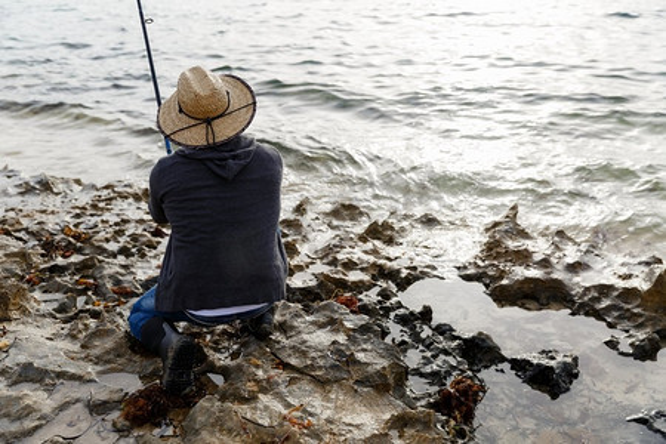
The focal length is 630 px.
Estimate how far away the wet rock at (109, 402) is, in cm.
344.9
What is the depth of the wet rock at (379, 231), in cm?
604.3
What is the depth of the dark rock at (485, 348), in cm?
408.2
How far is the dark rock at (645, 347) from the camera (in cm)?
416.4
